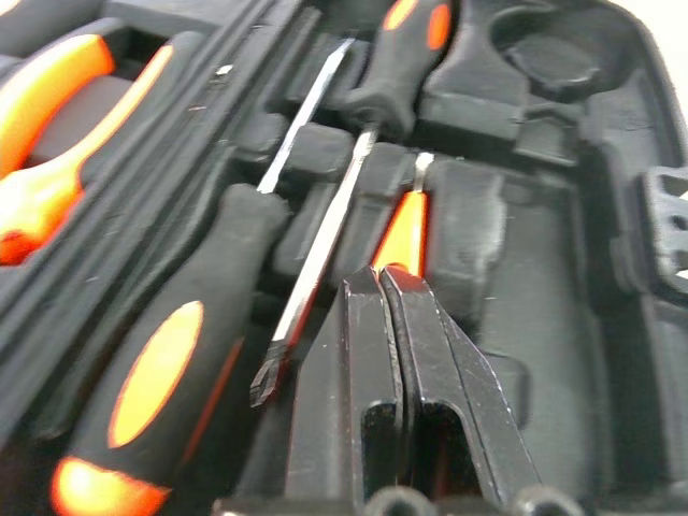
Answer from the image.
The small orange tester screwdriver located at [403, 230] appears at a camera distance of 0.113 m.
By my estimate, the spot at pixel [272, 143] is 0.128 m from the camera.
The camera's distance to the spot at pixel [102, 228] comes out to 0.101 m.
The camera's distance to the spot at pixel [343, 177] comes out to 0.123 m.
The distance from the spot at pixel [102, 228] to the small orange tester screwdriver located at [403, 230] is 0.075 m.
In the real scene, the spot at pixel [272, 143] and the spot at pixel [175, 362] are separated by 0.071 m, point to point.
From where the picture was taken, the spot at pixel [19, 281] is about 0.093 m away.
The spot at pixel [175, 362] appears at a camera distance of 0.086 m.
